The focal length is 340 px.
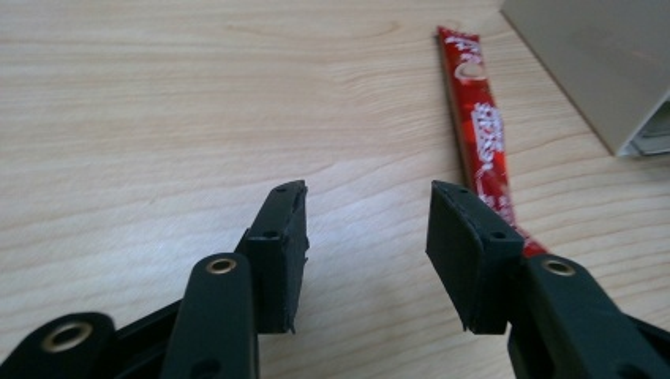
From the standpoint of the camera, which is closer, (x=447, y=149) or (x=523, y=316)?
(x=523, y=316)

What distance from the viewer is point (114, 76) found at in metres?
0.153

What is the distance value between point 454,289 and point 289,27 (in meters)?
0.163

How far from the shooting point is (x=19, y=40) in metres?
0.156

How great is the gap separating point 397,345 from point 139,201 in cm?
10.5

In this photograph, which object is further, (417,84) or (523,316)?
(417,84)

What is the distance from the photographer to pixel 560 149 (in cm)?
17.2

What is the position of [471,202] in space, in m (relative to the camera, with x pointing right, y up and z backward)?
(0.034, -0.003, -0.086)

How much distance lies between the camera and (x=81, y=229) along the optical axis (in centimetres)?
11.8

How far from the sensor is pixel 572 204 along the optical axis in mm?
155

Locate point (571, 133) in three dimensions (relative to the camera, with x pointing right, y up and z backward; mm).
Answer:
(124, 30, -179)

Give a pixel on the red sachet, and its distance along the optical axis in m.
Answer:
(482,131), 0.147 m

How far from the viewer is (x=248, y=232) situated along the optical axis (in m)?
0.074

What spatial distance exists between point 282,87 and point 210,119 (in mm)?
37

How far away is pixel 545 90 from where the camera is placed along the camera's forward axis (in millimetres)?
194

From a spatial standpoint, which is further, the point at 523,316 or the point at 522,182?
the point at 522,182

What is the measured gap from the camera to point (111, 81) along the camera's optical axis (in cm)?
15.2

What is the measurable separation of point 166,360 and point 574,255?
0.155 metres
